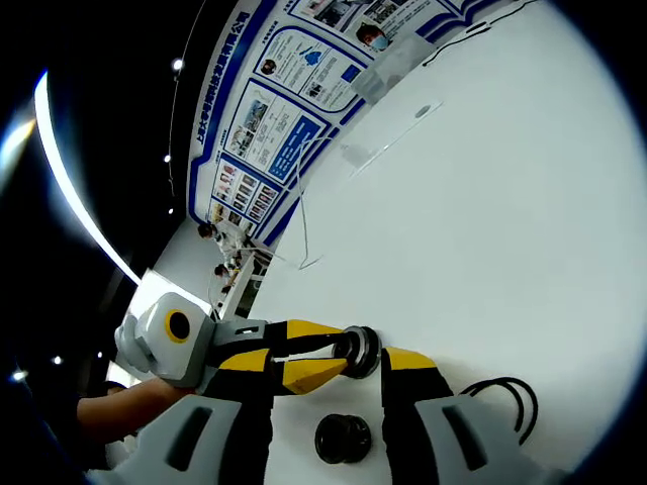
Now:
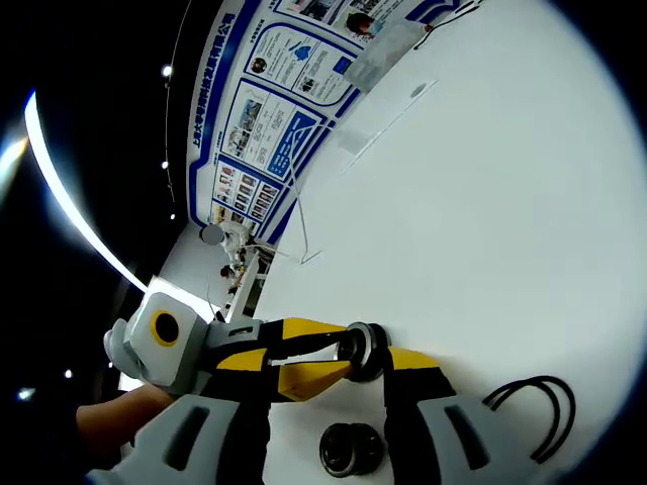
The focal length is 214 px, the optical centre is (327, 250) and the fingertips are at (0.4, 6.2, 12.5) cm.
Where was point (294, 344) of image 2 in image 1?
[295, 343]
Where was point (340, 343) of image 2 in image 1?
[337, 343]
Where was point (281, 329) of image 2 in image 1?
[285, 330]
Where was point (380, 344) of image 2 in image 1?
[372, 345]
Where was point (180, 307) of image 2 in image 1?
[191, 306]
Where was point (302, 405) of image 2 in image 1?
[302, 398]
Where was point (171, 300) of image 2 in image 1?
[183, 300]
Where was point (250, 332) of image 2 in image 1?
[255, 332]
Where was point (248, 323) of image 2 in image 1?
[252, 323]
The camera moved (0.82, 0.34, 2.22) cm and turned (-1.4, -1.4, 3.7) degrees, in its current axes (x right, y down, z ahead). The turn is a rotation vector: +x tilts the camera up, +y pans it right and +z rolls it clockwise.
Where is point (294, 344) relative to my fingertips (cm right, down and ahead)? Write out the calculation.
Same point in image 1: (295, 343)
Lens distortion: too large to triangulate
Depth ≈ 14.2 cm
Right of the camera ≈ -2.4 cm
Down from the camera ≈ 6.7 cm
Offset = (right, down, depth) − fingertips = (-2.4, 6.7, 14.2) − (0.4, 6.2, 12.5) = (-2.8, 0.5, 1.7) cm
Between the fingers? no
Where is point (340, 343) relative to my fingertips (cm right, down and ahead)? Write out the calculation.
Same point in image 1: (337, 343)
Lens distortion: small
Without the rotation = (337, 343) rotated by (1.4, 1.4, -3.7) degrees = (348, 336)
Disparity in x = 348 − 340 = 8 px, too small to triangulate
Depth ≈ 14.5 cm
Right of the camera ≈ 0.9 cm
Down from the camera ≈ 6.8 cm
Offset = (right, down, depth) − fingertips = (0.9, 6.8, 14.5) − (0.4, 6.2, 12.5) = (0.5, 0.6, 2.0) cm
Between the fingers? no
